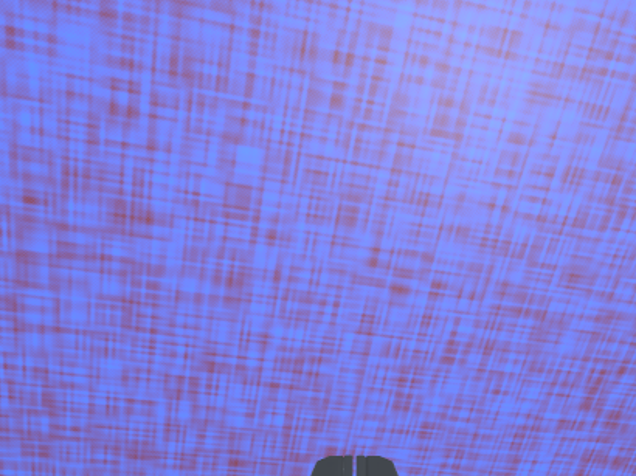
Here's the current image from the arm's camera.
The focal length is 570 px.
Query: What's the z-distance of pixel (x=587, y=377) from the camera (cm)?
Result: 19.7 cm
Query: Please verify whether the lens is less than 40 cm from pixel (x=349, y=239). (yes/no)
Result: yes
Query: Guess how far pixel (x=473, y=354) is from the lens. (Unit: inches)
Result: 7.5 in
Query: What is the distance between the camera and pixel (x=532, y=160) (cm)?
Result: 16.7 cm
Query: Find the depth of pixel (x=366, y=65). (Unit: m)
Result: 0.156 m
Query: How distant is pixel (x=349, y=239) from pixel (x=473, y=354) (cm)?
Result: 6.1 cm
